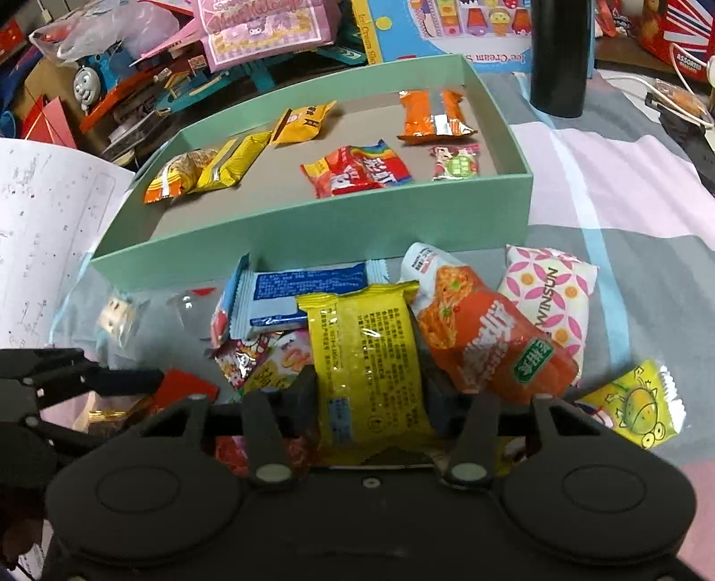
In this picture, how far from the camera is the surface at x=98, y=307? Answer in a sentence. Along the camera's viewing axis, the surface at x=98, y=307 is 28.2 centimeters out.
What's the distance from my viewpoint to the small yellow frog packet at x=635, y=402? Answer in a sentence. In camera coordinates, the small yellow frog packet at x=635, y=402 has a depth of 10.9 centimeters.
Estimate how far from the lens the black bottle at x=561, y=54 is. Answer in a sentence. In this image, the depth of the black bottle at x=561, y=54 is roughly 21.8 centimeters.
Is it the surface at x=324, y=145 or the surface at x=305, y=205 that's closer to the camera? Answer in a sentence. When the surface at x=324, y=145 and the surface at x=305, y=205 are compared by distance to the camera, the closer is the surface at x=305, y=205.
